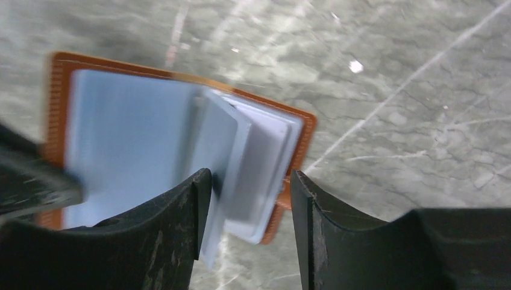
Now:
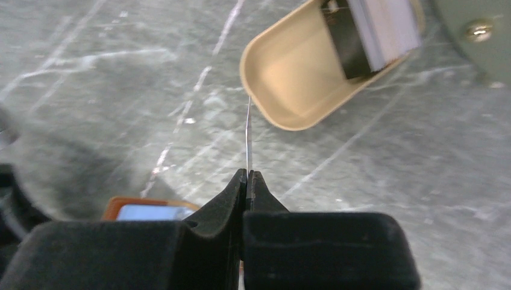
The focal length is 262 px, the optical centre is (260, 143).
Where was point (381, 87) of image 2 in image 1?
out of view
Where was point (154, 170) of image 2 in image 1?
[170, 52]
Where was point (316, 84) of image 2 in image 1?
out of view
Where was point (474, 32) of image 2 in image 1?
out of view
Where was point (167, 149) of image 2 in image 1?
[183, 12]
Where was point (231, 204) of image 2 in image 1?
on the gripper
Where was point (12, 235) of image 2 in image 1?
moved
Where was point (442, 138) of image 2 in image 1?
out of view
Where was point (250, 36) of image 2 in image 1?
out of view
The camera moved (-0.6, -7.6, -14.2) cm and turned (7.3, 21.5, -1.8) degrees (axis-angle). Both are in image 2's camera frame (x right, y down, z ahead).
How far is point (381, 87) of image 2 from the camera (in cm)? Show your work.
Same point in image 1: out of view, so can't triangulate
Depth by eye ≈ 31.2 cm
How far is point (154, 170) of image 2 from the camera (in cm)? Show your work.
Same point in image 1: (170, 52)
Lens distortion: small
With the camera's turn undone = (170, 52) rotated by (-7.3, -21.5, 1.8) degrees = (47, 67)
Parallax in x = 47 − 154 = -107 px
Pixels from centre = 47 − 260 = -213 px
Depth = (focal length × move right − pixels from centre × move ahead) ÷ parallax = (262 × (-0.6) − (-213) × (-14.2)) ÷ (-107) = (-157.2 − 3024.6) ÷ (-107) = -3181.8 ÷ (-107) = 29.7 cm
